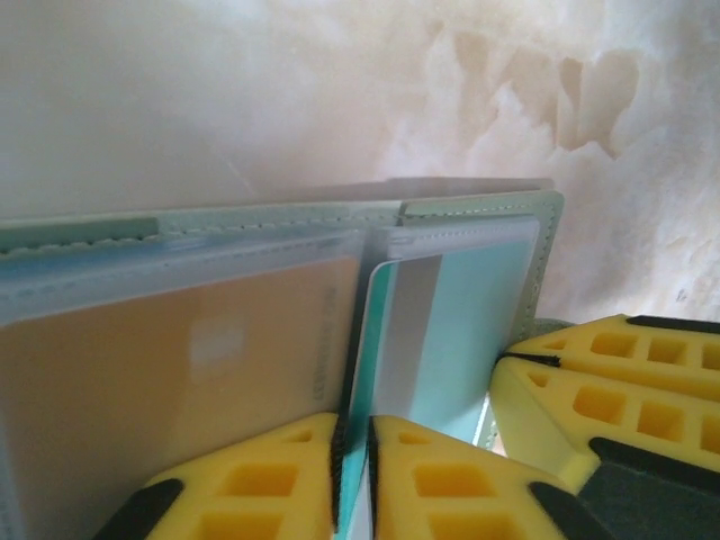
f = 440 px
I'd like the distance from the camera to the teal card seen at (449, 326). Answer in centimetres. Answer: About 10.5 cm
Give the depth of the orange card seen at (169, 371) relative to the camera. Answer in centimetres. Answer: About 6.9 cm
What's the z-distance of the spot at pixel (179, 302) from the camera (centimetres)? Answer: About 6.6 cm
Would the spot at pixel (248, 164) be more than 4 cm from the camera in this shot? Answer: Yes
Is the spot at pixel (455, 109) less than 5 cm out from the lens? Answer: No
